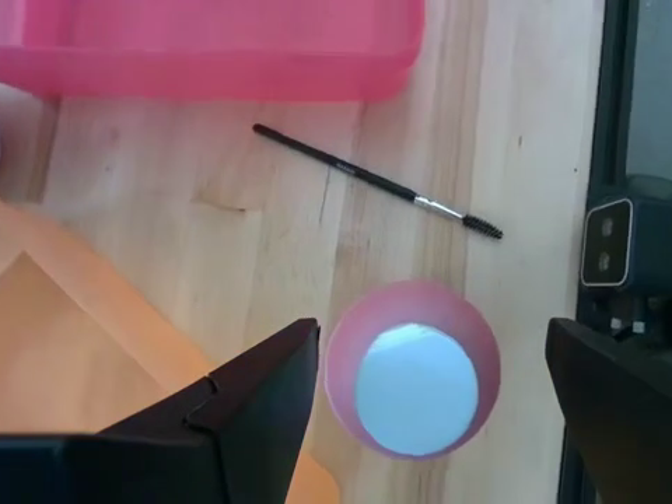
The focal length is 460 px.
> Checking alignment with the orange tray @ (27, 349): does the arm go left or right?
left
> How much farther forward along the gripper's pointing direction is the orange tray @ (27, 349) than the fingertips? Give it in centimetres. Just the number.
12.8
